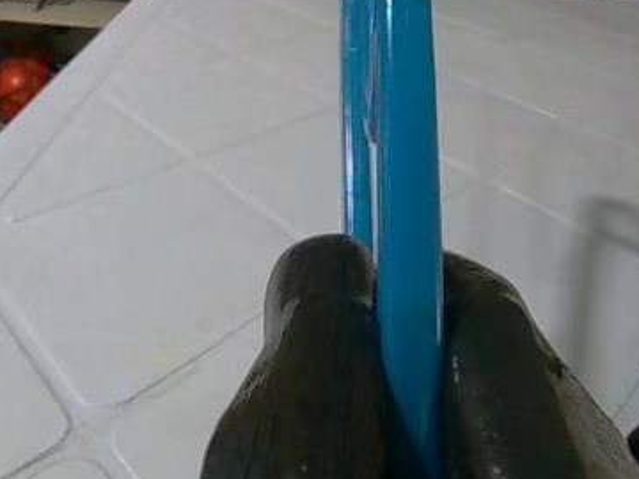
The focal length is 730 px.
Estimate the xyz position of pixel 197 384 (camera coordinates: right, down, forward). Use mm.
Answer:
(-37, 44, 223)

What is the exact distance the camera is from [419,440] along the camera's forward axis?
6.5 centimetres

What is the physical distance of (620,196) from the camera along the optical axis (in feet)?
1.158

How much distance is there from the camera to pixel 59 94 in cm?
41.0

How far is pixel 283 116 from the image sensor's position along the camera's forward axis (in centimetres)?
40.8

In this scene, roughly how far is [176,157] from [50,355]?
5.83 inches

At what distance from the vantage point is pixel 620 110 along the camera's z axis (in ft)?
1.495

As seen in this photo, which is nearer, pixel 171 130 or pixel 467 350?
pixel 467 350

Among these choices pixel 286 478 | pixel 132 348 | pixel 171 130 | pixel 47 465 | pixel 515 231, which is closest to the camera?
pixel 286 478

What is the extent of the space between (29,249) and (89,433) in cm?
10.2

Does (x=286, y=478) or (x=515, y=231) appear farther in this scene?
(x=515, y=231)

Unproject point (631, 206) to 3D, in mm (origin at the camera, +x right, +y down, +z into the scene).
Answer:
(150, -16, 344)

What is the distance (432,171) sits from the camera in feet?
0.247

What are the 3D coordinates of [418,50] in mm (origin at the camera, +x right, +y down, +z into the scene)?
(11, -22, 82)

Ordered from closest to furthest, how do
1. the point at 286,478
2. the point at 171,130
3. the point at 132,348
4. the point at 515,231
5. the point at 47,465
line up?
the point at 286,478 → the point at 47,465 → the point at 132,348 → the point at 515,231 → the point at 171,130

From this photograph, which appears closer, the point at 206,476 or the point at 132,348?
the point at 206,476

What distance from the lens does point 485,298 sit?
0.239 feet

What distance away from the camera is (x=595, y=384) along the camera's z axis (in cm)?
23.5

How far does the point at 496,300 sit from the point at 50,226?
0.254m

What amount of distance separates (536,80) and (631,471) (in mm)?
466

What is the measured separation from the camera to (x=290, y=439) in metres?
0.059

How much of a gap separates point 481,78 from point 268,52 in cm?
14.7

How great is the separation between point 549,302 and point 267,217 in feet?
0.398
